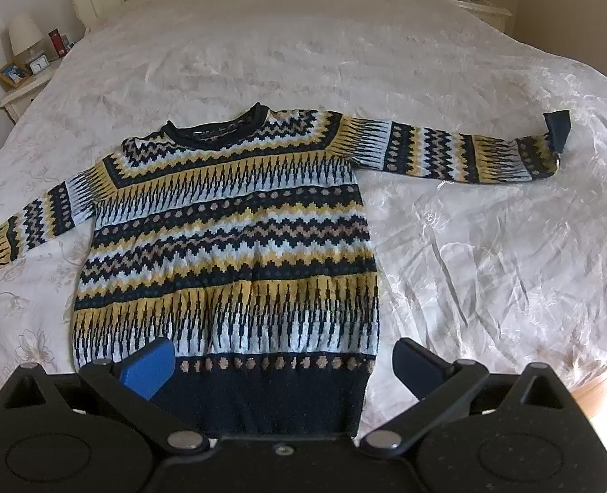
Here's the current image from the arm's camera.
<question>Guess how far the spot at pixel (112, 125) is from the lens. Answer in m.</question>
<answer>0.593 metres</answer>
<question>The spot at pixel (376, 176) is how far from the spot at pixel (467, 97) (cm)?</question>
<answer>28.1 centimetres</answer>
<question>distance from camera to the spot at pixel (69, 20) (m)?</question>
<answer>1.170 metres</answer>
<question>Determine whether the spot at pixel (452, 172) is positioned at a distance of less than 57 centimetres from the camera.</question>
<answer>yep</answer>
